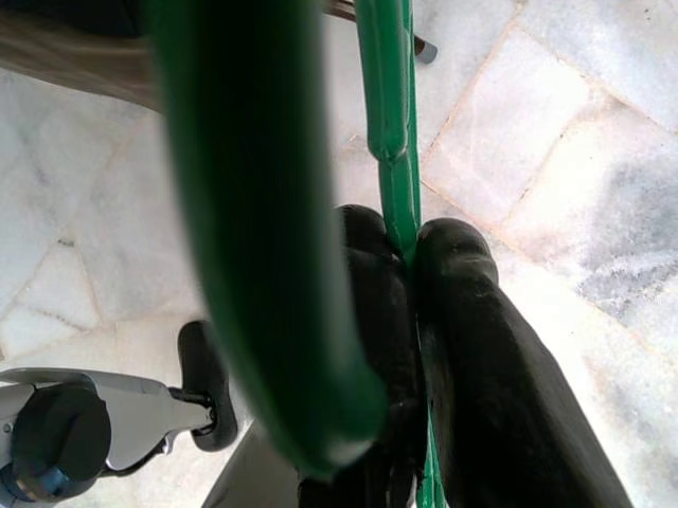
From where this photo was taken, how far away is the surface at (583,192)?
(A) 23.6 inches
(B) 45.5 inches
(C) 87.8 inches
(A) 23.6 inches
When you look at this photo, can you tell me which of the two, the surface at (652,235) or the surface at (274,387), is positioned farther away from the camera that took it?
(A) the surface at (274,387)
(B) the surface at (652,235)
(B) the surface at (652,235)
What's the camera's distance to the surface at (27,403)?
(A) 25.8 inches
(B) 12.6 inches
(B) 12.6 inches
